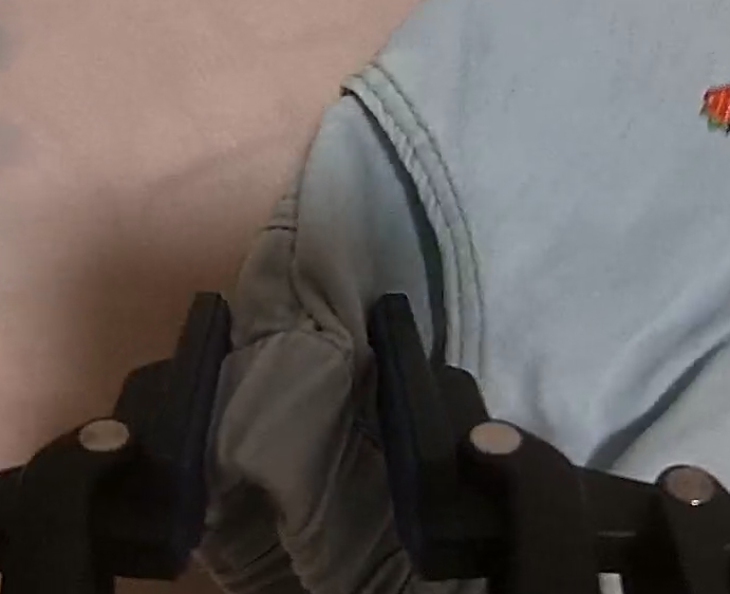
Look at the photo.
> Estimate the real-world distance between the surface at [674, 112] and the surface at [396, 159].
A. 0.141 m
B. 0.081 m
B. 0.081 m
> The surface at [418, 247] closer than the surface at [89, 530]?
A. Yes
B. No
B. No
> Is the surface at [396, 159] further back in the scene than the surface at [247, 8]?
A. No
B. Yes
A. No
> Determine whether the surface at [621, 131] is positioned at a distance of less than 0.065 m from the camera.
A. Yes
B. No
B. No
